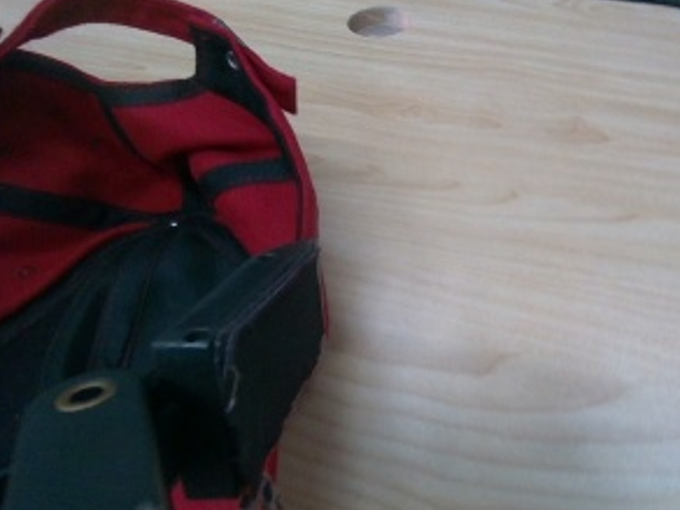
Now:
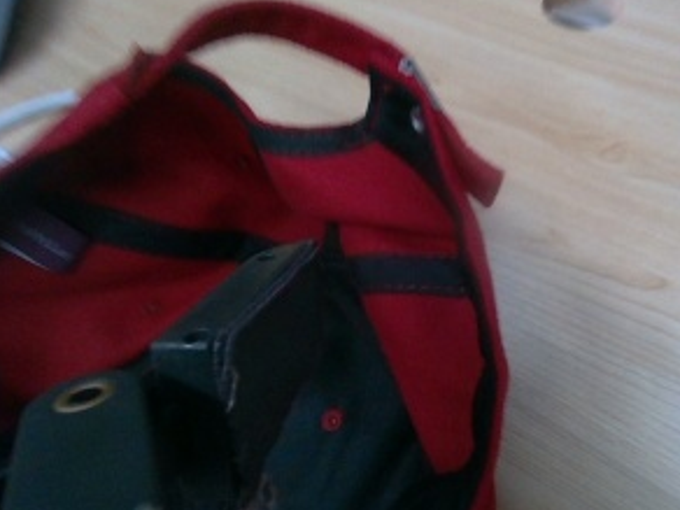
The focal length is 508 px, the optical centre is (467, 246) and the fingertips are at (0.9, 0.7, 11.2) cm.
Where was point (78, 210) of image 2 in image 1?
out of view
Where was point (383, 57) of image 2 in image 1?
[199, 18]
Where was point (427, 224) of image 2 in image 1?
[254, 137]
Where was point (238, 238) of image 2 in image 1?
[102, 208]
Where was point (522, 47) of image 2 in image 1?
[336, 53]
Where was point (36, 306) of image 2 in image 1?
out of view
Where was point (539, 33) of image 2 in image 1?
[348, 43]
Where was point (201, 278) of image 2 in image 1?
[72, 243]
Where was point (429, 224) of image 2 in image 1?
[256, 137]
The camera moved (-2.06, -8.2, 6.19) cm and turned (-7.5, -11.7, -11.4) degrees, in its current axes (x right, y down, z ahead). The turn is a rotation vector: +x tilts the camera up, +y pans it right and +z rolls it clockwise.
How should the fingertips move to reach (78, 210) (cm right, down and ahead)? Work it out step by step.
Match in image 1: out of view, so can't triangulate
Depth ≈ 18.6 cm
Right of the camera ≈ -14.4 cm
Down from the camera ≈ -1.3 cm
Offset = (right, down, depth) - fingertips = (-14.4, -1.3, 18.6) - (0.9, 0.7, 11.2) = (-15.3, -2.0, 7.4) cm
Between the fingers? no
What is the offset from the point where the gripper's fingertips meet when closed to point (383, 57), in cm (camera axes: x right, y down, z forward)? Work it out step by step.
Match in image 1: (199, 18)
Lens distortion: small
Corrected for the turn = (199, 18) rotated by (7.5, 11.7, 11.4) degrees = (360, -86)
Shift in y = -86 - 57 = -143 px
Pixels from centre = -86 - 246 = -332 px
Depth = (focal length · move down - pixels from centre · move ahead) / shift = (508 · (-8.2) - (-332) · 6.19) / (-143) = (-4165.6 - (-2055.08)) / (-143) = -2110.52 / (-143) = 14.8 cm
Right of the camera = (x - centre x) · depth / focal length = (383 - 467) · 14.8 / 508 = -2.4 cm
Down from the camera = (y - centre y) · depth / focal length = (57 - 246) · 14.8 / 508 = -5.5 cm
Offset = (right, down, depth) - fingertips = (-2.4, -5.5, 14.8) - (0.9, 0.7, 11.2) = (-3.3, -6.2, 3.6) cm
Between the fingers? no
